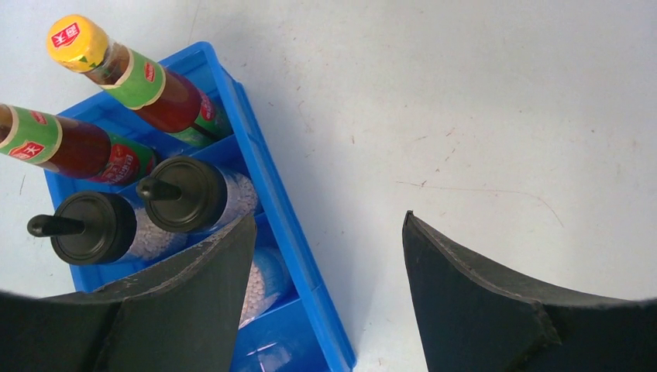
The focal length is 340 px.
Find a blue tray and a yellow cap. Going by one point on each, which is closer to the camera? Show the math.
Blue tray: pixel (293, 340), depth ≈ 34.2 cm
Yellow cap: pixel (78, 40), depth ≈ 19.9 cm
Depths: 19.9 < 34.2
Answer: yellow cap
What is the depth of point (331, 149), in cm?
37.0
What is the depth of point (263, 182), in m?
0.284
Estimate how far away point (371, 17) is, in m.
0.385
